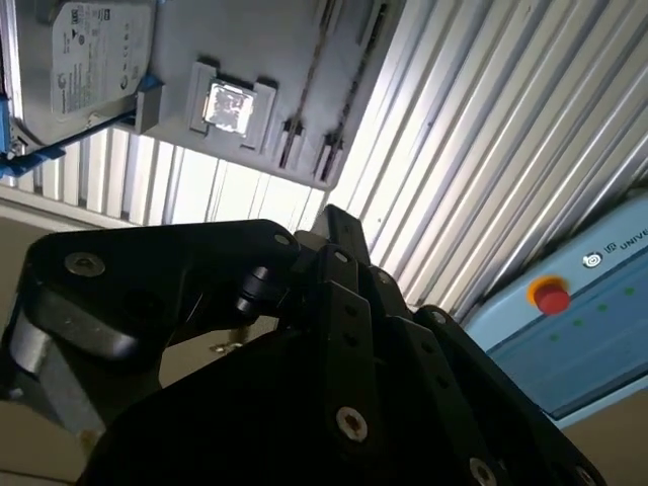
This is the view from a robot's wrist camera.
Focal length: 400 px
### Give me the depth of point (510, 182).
36cm

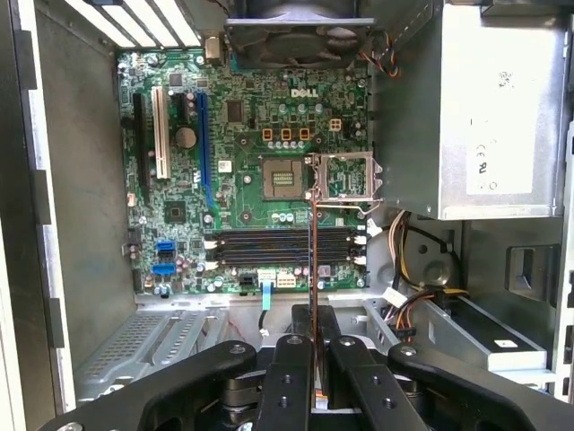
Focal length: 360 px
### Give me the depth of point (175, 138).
35cm

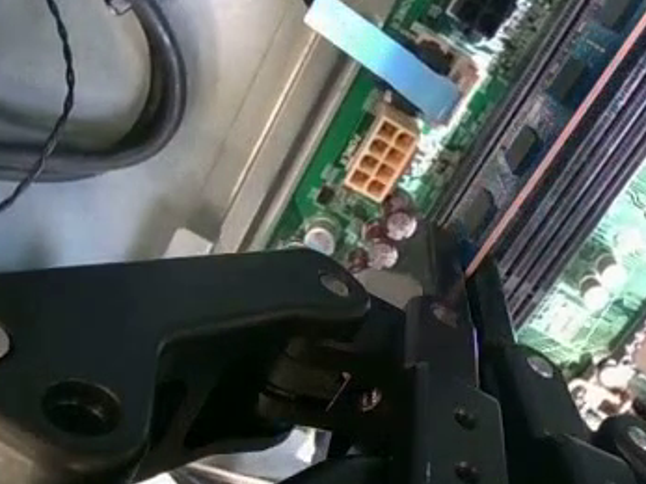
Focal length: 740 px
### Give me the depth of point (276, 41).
19cm

